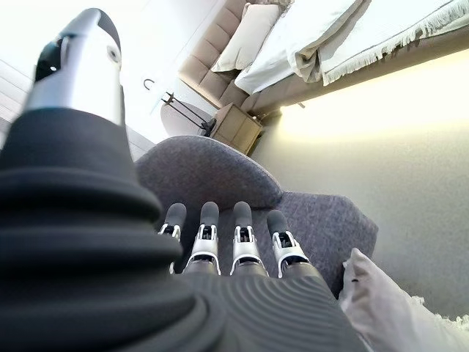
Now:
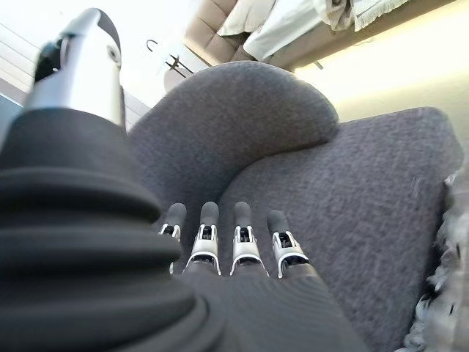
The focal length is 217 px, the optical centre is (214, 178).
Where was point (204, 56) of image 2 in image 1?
[198, 89]
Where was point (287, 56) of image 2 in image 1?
[272, 94]
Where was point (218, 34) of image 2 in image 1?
[212, 70]
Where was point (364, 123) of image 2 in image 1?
[293, 200]
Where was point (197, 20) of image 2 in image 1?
[192, 57]
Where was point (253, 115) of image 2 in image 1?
[215, 178]
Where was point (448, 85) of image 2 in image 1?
[398, 145]
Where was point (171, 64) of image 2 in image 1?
[167, 101]
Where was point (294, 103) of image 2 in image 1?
[244, 175]
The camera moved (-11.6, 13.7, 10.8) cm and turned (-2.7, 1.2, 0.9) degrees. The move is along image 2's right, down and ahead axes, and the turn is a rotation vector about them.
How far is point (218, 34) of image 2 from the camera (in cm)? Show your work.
Same point in image 1: (212, 70)
Lens distortion: small
With the camera's turn undone = (212, 70) rotated by (2.7, -1.2, -0.9) degrees = (206, 57)
Disparity in y = 57 - 34 = 23 px
Pixels from centre = 57 - 178 = -121 px
Depth = (focal length * move down - pixels from centre * move ahead) / disparity = (217 * 13.7 - (-121) * 10.8) / 23 = (2972.9 - (-1306.8)) / 23 = 4279.7 / 23 = 186.1 cm
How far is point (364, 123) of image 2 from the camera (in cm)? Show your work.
Same point in image 1: (293, 200)
Lens distortion: small
With the camera's turn undone = (293, 200) rotated by (2.7, -1.2, -0.9) degrees = (288, 188)
Disparity in x = 288 - 364 = -76 px
Pixels from centre = 288 - 214 = 74 px
Depth = (focal length * move right - pixels from centre * move ahead) / disparity = (217 * (-11.6) - 74 * 10.8) / (-76) = (-2517.2 - 799.2) / (-76) = -3316.4 / (-76) = 43.6 cm
